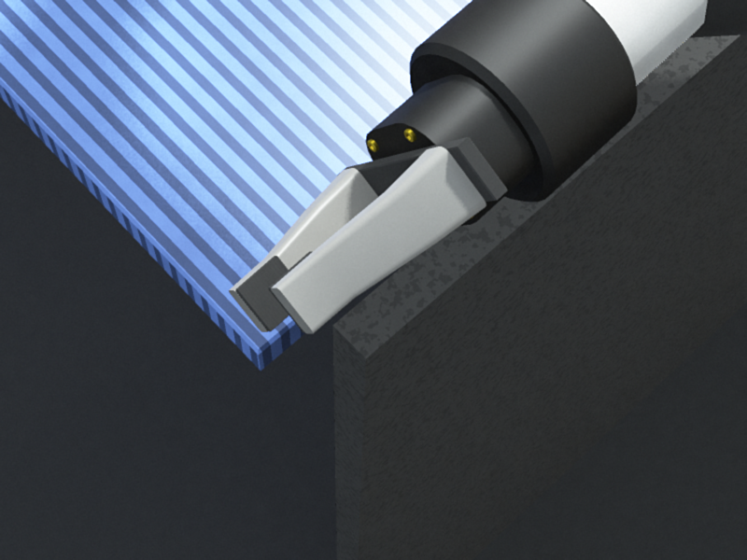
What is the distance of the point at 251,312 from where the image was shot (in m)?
0.543

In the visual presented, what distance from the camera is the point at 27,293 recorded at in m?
1.500

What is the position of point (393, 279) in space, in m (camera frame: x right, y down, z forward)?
(0.008, 0.000, 0.632)

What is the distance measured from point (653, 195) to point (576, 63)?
28.1 cm

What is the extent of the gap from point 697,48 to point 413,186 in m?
0.238

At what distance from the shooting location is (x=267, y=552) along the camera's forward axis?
1402mm

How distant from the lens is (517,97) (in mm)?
522

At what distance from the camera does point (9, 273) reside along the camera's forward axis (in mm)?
1508

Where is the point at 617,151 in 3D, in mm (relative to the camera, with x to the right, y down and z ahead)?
(109, -57, 674)

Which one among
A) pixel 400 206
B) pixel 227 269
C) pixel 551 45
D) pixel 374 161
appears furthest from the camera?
pixel 227 269

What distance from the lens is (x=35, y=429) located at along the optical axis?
1445 millimetres

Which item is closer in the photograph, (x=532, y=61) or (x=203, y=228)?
(x=532, y=61)

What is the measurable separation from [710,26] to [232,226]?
1.154ft

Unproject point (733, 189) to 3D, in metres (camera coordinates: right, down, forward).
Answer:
(0.230, -0.058, 0.971)

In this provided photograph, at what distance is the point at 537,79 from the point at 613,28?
4.2 centimetres

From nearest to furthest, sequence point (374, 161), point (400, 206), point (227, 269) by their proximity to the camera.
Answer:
point (400, 206) < point (374, 161) < point (227, 269)

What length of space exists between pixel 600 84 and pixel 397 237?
98 millimetres

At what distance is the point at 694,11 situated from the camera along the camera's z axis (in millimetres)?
566

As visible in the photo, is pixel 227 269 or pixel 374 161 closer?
pixel 374 161

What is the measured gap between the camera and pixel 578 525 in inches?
55.81

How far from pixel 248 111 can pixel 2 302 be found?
27.03 inches

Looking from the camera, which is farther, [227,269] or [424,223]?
[227,269]

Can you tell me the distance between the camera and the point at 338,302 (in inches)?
19.76
